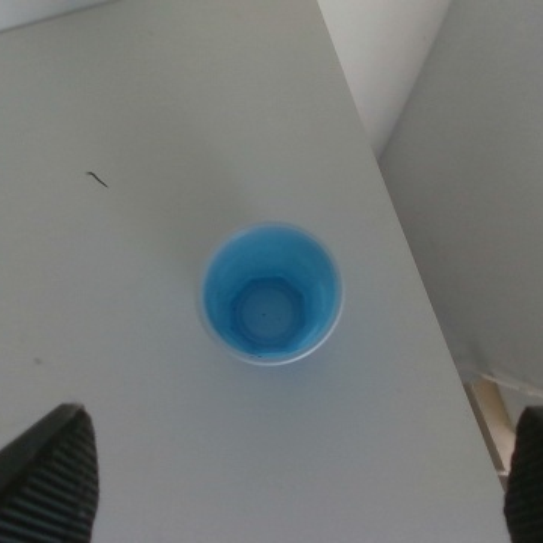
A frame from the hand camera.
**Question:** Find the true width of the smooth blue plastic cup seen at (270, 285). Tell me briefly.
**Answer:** 7.1 cm, roughly.

